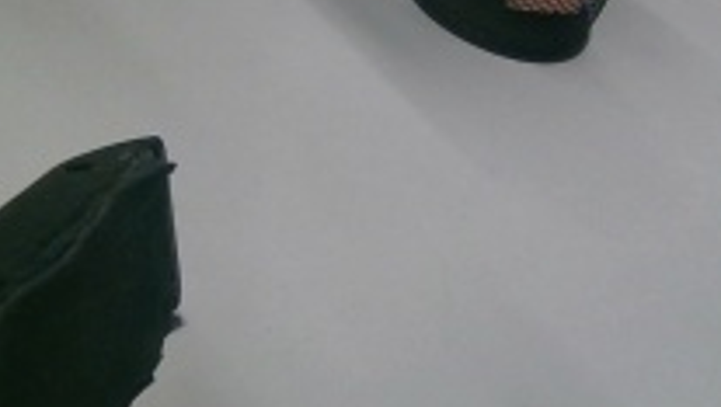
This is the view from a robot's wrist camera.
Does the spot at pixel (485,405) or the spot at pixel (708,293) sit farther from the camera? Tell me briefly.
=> Farther: the spot at pixel (708,293)
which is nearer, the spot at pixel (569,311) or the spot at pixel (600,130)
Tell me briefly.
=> That's the spot at pixel (569,311).
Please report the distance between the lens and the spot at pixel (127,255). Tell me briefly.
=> The depth is 7.5 cm.
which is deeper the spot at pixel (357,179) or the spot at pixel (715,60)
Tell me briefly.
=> The spot at pixel (715,60).
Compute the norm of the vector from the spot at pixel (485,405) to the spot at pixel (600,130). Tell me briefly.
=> About 12.9 cm.
